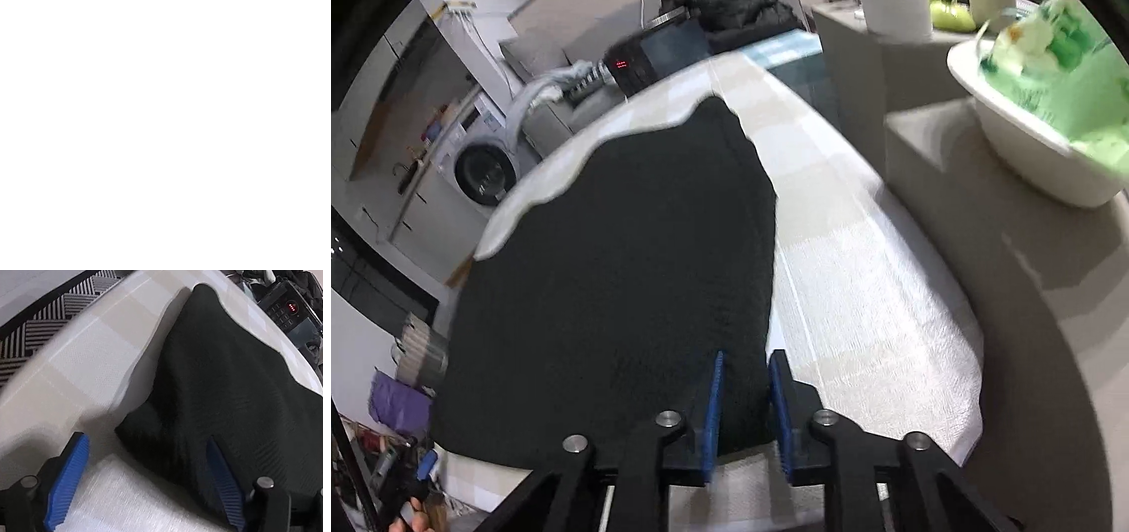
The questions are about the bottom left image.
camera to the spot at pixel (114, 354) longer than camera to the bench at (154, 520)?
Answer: Yes
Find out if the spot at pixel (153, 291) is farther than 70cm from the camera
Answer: No
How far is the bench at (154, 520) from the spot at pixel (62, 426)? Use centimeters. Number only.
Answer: 9.5
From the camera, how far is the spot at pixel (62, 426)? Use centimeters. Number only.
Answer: 14.7
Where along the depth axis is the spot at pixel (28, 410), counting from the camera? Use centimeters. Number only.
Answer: 13.6
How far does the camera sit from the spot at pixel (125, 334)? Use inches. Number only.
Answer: 9.0
